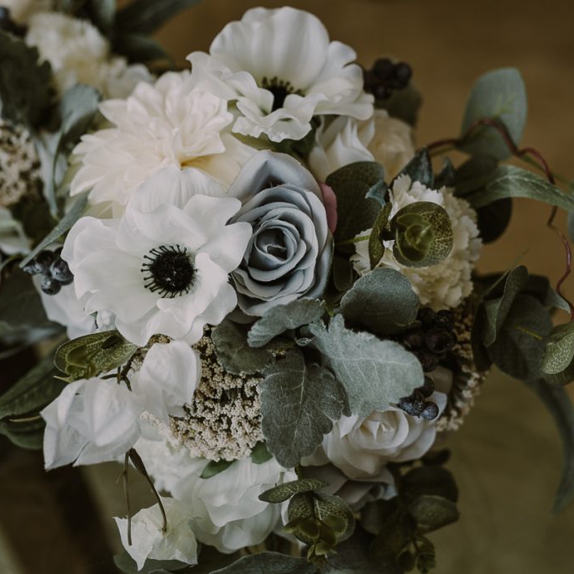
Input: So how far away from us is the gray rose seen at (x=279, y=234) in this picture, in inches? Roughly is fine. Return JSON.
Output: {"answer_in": 22}
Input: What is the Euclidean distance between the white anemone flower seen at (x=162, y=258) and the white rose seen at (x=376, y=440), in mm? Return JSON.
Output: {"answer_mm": 143}
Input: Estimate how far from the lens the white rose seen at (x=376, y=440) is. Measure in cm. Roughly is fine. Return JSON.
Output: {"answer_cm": 59}
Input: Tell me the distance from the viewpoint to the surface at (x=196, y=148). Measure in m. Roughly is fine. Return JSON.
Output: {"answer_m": 0.58}
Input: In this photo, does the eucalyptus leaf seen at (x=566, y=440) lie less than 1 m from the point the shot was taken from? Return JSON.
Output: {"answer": true}
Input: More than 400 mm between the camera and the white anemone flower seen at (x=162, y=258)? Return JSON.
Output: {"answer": true}
